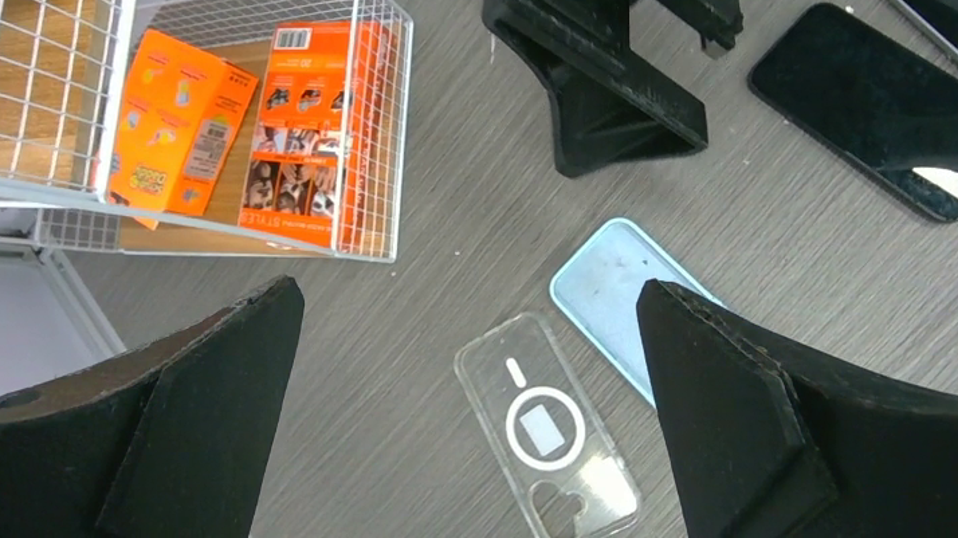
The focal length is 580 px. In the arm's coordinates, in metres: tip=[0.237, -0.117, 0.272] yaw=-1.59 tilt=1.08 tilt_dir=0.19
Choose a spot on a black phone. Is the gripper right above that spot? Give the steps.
Black phone: at (934, 141)
Going straight down, the gripper lands at: (622, 304)
Offset right in the image ≈ 0.184 m
Offset up in the image ≈ 0.092 m
Image right, in the arm's axes = (cos(yaw), sin(yaw)) = (cos(-1.59), sin(-1.59)) = (-0.019, -1.000)
Image up, in the arm's axes = (-sin(yaw), cos(yaw)) = (1.000, -0.019)
Move = offset right * image right + offset up * image up = 0.184 * (-0.019, -1.000) + 0.092 * (1.000, -0.019) = (0.089, -0.186) m
New position = tip + move = (0.237, -0.117) + (0.089, -0.186) = (0.326, -0.303) m
Length of the move = sqrt(0.089^2 + (-0.186)^2) = 0.206 m
Lined up (within 0.02 m)? 0.206 >= 0.02, so no
